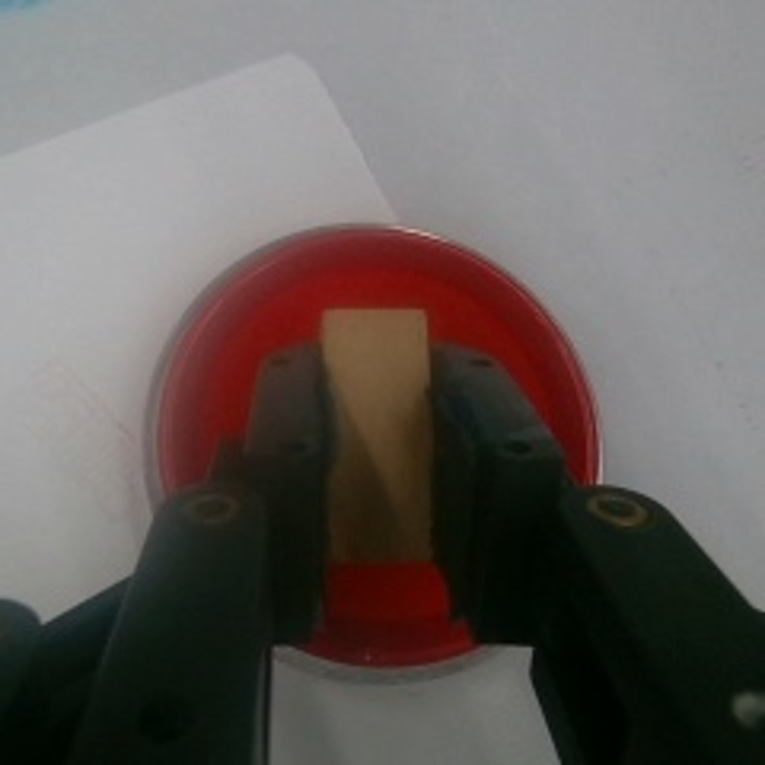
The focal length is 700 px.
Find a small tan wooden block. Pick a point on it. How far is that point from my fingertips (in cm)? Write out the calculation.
Where the fingertips would meet: pixel (372, 422), depth ≈ 11.2 cm
Small tan wooden block: pixel (377, 352), depth ≈ 9.6 cm
Ahead = object depth - fingertip depth = 9.6 - 11.2 = -1.6 cm
Right of the fingertips ≈ 0.0 cm
Down from the fingertips ≈ -1.1 cm
Straight-line distance = √(ahead² + right² + down²) = √((-1.6)² + 0.0² + (-1.1)²) = 1.9 cm
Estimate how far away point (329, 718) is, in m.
0.12
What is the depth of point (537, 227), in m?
0.15
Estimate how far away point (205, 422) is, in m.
0.12
